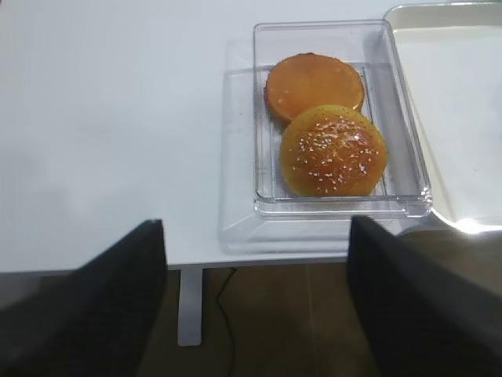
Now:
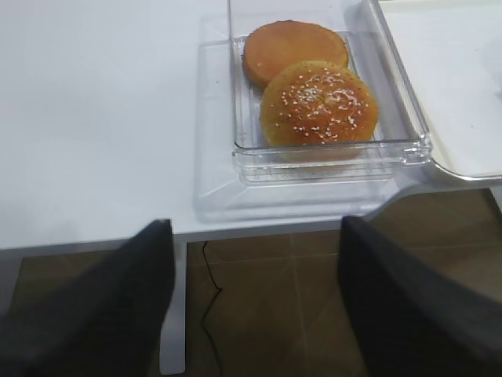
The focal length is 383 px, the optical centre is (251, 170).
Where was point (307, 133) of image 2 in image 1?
[321, 179]
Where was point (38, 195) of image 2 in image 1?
[82, 221]
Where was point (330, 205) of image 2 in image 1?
[340, 241]
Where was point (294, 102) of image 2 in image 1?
[310, 149]
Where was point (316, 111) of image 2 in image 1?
[330, 158]
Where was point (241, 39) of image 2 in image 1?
[265, 68]
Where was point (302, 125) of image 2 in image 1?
[317, 171]
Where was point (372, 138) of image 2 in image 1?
[381, 180]
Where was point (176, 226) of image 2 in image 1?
[203, 257]
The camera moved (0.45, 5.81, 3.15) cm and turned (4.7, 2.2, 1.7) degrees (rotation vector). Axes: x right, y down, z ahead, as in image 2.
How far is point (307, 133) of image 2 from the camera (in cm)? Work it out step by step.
Same point in image 1: (321, 179)
Lens distortion: small
Without the rotation = (321, 179) rotated by (-4.7, -2.2, -1.7) degrees = (307, 209)
Shift in y = 209 - 133 = 76 px
Pixels from centre = 209 - 170 = 39 px
Depth = (focal length × move down - pixels from centre × move ahead) / shift = (383 × 5.81 - 39 × 3.15) / 76 = (2225.23 - 122.85) / 76 = 2102.38 / 76 = 27.7 cm
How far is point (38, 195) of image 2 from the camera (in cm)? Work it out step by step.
Same point in image 1: (82, 221)
Lens distortion: small
Without the rotation = (82, 221) rotated by (-4.7, -2.2, -1.7) degrees = (63, 260)
Shift in y = 260 - 195 = 65 px
Pixels from centre = 260 - 170 = 90 px
Depth = (focal length × move down - pixels from centre × move ahead) / shift = (383 × 5.81 - 90 × 3.15) / 65 = (2225.23 - 283.5) / 65 = 1941.73 / 65 = 29.9 cm
